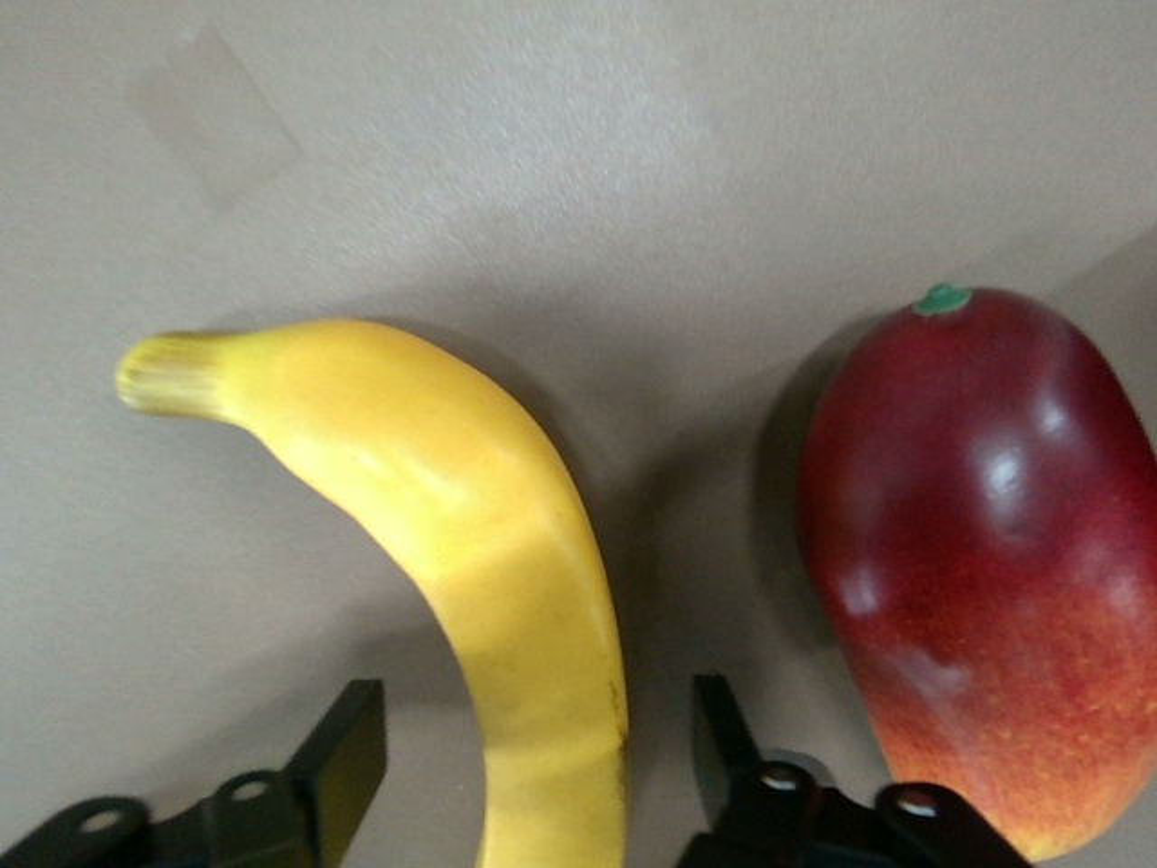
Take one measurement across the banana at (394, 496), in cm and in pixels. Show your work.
Real span ≈ 12.1 cm
Edge pixels: (267, 329), (626, 801)
Apparent span = sqrt((626 - 267)^2 + (801 - 329)^2) = 593 px
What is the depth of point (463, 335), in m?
0.151
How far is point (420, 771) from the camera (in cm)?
17.7
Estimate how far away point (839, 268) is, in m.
0.150
